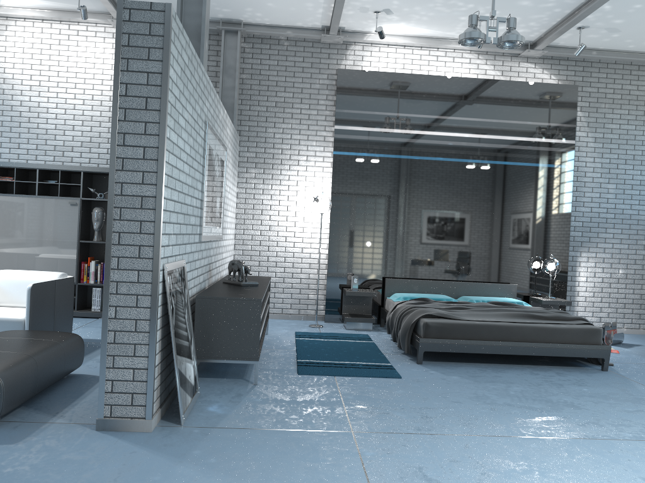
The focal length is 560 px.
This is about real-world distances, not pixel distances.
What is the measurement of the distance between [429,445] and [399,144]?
16.8 ft

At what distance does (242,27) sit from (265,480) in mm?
6326

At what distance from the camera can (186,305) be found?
3.93 m

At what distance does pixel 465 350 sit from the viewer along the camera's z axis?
5403mm

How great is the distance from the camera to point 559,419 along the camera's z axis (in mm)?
3904

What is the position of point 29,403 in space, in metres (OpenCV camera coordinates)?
(-1.92, 1.06, 3.66)

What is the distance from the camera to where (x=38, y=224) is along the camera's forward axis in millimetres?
7012

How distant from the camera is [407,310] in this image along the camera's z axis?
19.9 ft

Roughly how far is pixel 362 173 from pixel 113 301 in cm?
495

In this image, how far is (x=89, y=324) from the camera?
6.66 m

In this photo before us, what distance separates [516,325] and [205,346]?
306cm

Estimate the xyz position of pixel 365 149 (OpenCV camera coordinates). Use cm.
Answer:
(59, -127, 769)

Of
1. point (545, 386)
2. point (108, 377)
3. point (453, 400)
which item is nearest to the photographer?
point (108, 377)

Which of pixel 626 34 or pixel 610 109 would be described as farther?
pixel 610 109

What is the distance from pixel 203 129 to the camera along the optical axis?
15.2ft

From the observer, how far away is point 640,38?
24.1 feet

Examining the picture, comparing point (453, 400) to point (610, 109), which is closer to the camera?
point (453, 400)

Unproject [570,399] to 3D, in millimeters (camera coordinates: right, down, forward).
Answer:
(1961, 1254, 4421)

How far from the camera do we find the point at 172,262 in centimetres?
361

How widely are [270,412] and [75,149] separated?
546cm

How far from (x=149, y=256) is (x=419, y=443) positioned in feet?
6.33

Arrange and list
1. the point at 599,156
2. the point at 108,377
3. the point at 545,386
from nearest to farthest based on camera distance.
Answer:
1. the point at 108,377
2. the point at 545,386
3. the point at 599,156
